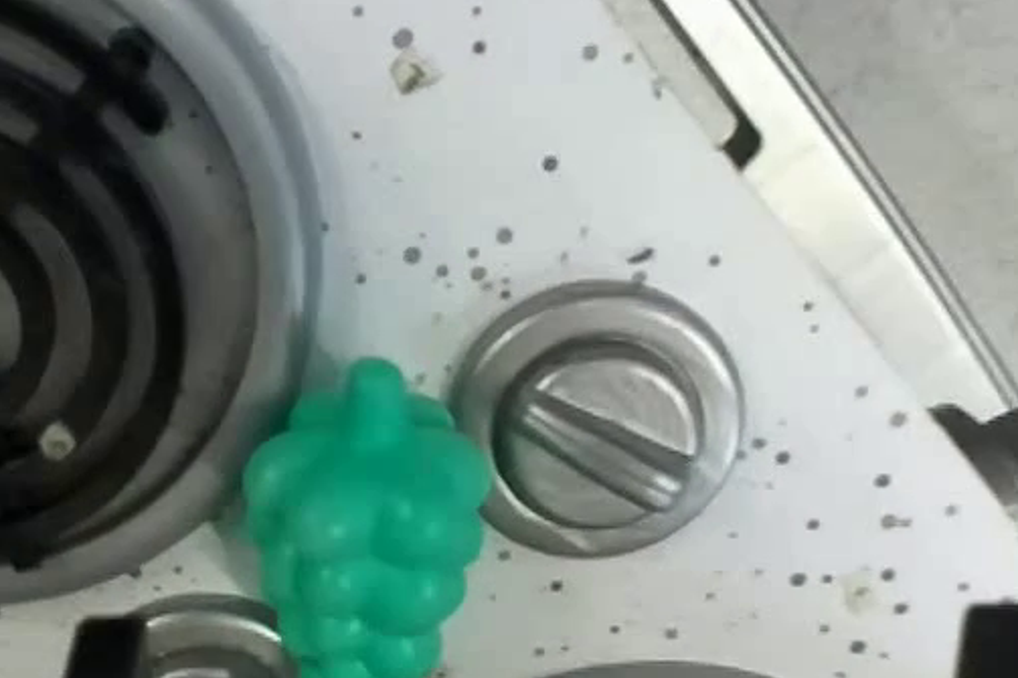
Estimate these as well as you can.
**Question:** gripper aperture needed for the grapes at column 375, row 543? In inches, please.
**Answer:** Close to 1.7 in.

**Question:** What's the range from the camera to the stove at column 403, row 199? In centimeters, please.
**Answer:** About 26.2 cm.

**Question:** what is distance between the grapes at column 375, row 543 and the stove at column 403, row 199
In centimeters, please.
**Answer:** About 6.2 cm, straight-line.

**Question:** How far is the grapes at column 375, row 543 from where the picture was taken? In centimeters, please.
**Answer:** Estimated at 24.8 cm.

